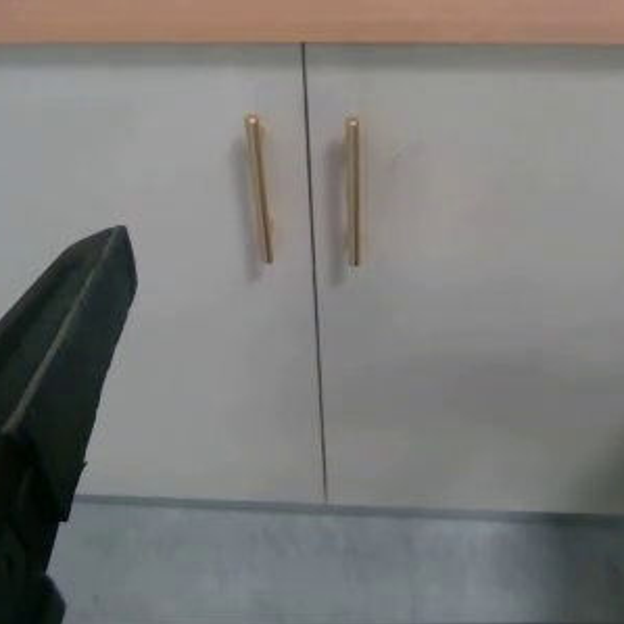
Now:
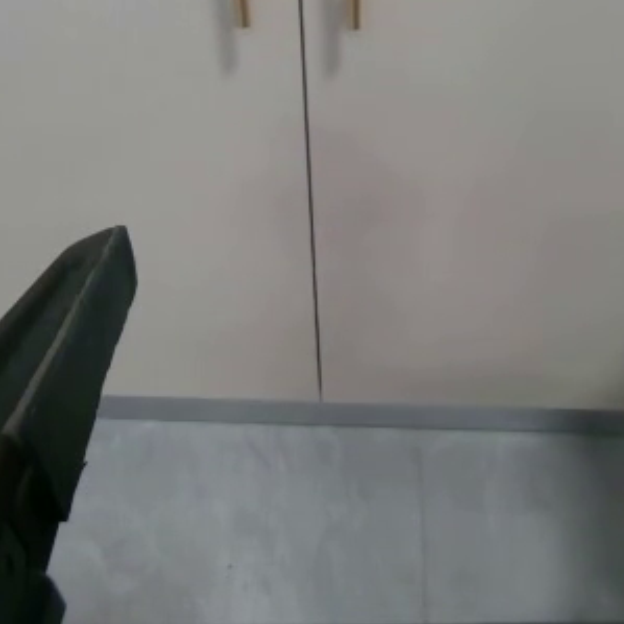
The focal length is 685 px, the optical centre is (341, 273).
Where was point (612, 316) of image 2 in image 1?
[571, 444]
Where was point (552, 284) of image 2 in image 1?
[519, 422]
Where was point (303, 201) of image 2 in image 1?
[313, 364]
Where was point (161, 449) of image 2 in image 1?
[188, 537]
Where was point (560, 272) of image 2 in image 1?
[526, 413]
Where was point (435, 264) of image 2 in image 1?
[422, 407]
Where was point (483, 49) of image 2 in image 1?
[458, 268]
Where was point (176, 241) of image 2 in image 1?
[206, 390]
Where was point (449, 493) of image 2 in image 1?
[436, 577]
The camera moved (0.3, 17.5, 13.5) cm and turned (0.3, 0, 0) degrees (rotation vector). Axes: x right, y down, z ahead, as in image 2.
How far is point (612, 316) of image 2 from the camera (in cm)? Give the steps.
In image 1: (571, 444)
Lens distortion: small
Without the rotation = (571, 444) rotated by (-0.3, 0, 0) degrees = (571, 448)
Disparity in y = 448 − 316 = 132 px
Pixels from centre = 448 − 273 = 175 px
Depth = (focal length × move down − pixels from centre × move ahead) / disparity = (685 × 17.5 − 175 × 13.5) / 132 = (11987.5 − 2362.5) / 132 = 9625 / 132 = 72.9 cm
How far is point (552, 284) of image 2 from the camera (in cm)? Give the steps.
In image 1: (519, 422)
Lens distortion: small
Without the rotation = (519, 422) rotated by (-0.3, 0, 0) degrees = (519, 426)
Disparity in y = 426 − 284 = 142 px
Pixels from centre = 426 − 273 = 153 px
Depth = (focal length × move down − pixels from centre × move ahead) / disparity = (685 × 17.5 − 153 × 13.5) / 142 = (11987.5 − 2065.5) / 142 = 9922 / 142 = 69.9 cm
